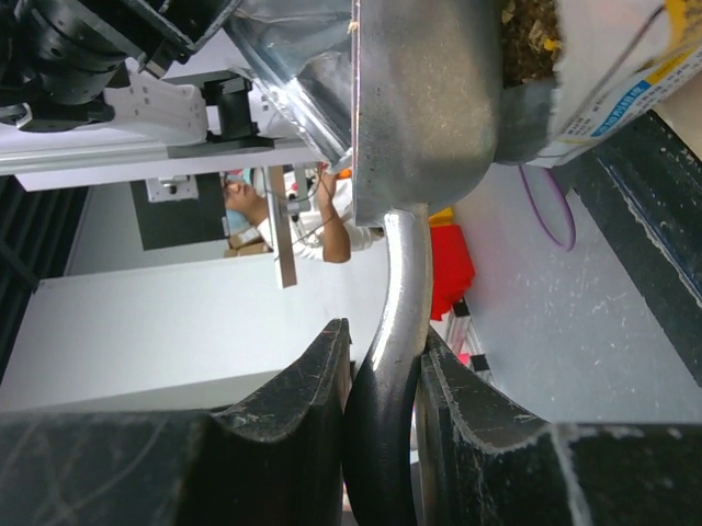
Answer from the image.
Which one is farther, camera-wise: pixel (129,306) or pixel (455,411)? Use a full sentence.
Depth comparison of pixel (129,306) and pixel (455,411): the farther is pixel (129,306).
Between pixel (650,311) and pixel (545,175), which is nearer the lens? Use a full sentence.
When pixel (545,175) and pixel (650,311) are compared by distance to the camera, the closer is pixel (650,311).
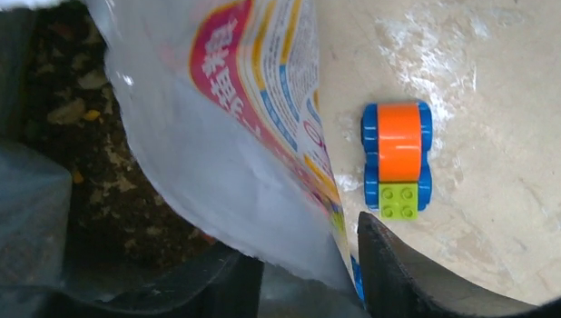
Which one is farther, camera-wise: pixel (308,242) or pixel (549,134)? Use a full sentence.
Depth comparison of pixel (308,242) and pixel (549,134): the farther is pixel (549,134).
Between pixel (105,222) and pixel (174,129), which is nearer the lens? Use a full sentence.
When pixel (174,129) and pixel (105,222) are compared by distance to the camera, the closer is pixel (174,129).
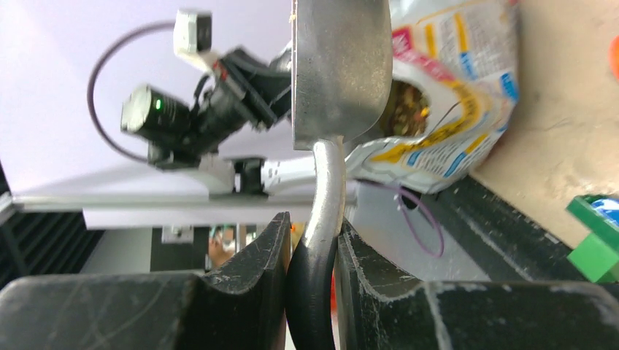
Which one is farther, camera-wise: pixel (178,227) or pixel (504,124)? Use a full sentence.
Depth comparison of pixel (178,227) and pixel (504,124): the farther is pixel (178,227).
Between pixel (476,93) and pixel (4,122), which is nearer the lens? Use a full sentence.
When pixel (4,122) and pixel (476,93) are compared by distance to the camera, the closer is pixel (476,93).
